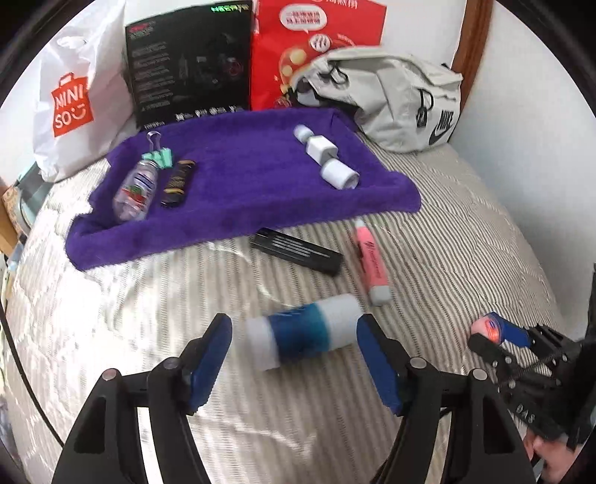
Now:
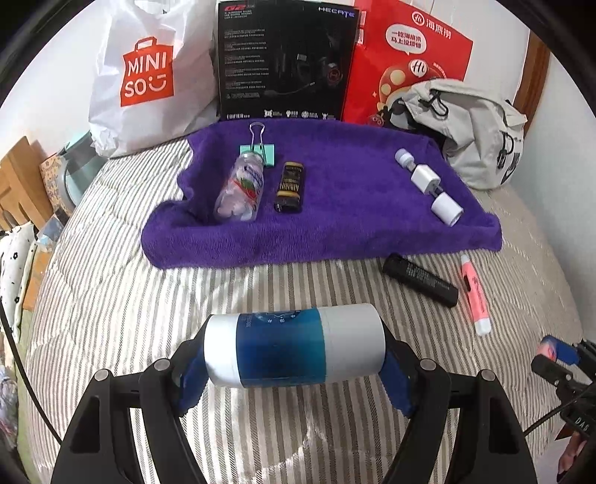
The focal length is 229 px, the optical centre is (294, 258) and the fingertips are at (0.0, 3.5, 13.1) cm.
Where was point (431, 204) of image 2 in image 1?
[321, 172]
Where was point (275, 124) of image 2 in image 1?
[177, 127]
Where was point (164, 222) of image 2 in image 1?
[76, 234]
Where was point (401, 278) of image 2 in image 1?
[270, 251]
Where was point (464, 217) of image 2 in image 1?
[365, 180]
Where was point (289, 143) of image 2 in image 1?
[191, 142]
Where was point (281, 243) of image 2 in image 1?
[152, 235]
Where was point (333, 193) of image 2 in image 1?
[218, 182]
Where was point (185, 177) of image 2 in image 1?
[95, 193]
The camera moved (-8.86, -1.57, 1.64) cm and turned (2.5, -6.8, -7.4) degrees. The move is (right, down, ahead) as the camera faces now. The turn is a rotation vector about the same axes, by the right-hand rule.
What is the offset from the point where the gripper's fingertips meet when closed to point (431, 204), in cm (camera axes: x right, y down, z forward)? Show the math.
Match in image 1: (321, 172)
Lens distortion: too large to triangulate
Depth by eye ≈ 24.3 cm
Right of the camera ≈ 17.0 cm
Down from the camera ≈ -6.7 cm
From the fingertips = (right, down, depth) − fingertips = (17.0, -6.7, 24.3) − (0.0, 3.5, 13.1) = (17.0, -10.2, 11.2) cm
If I closed now, would that point be between the fingertips? no
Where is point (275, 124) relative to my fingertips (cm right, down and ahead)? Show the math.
Match in image 1: (177, 127)
Lens distortion: too large to triangulate
Depth by eye ≈ 27.4 cm
Right of the camera ≈ -2.6 cm
Down from the camera ≈ -18.4 cm
From the fingertips = (right, down, depth) − fingertips = (-2.6, -18.4, 27.4) − (0.0, 3.5, 13.1) = (-2.6, -21.9, 14.3) cm
If I closed now, would that point be between the fingertips? no
